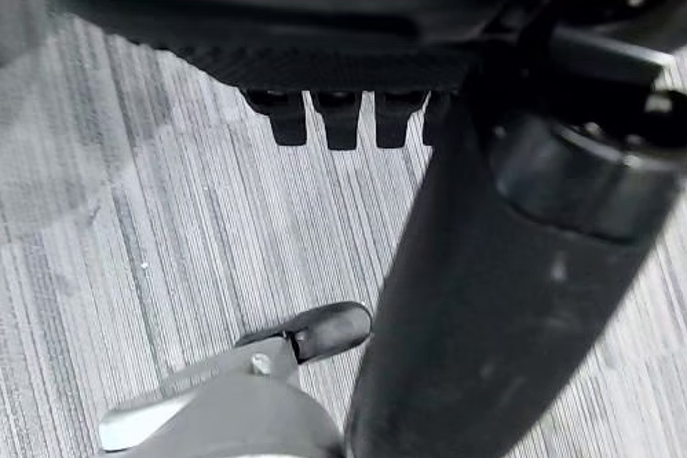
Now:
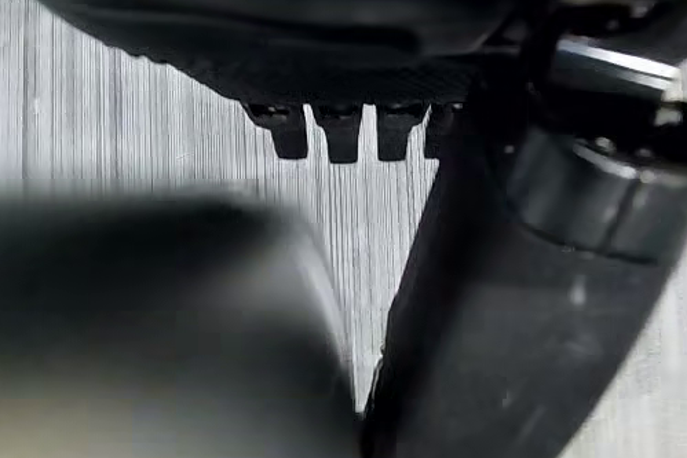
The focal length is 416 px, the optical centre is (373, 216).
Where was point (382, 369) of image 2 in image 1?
on the gripper
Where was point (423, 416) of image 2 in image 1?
on the gripper
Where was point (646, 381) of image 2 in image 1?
out of view
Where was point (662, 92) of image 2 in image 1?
on the gripper
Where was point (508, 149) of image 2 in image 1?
on the gripper
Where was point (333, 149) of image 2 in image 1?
on the gripper
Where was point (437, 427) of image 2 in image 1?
on the gripper
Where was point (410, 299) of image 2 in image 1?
on the gripper
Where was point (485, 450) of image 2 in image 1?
on the gripper
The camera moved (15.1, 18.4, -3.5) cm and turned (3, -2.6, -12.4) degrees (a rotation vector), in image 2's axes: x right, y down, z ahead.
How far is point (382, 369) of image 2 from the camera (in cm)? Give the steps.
Same point in image 1: it moves with the camera, so can't triangulate
Depth by eye ≈ 7.8 cm
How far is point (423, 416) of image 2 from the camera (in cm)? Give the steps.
Same point in image 1: it moves with the camera, so can't triangulate
Depth by eye ≈ 6.9 cm
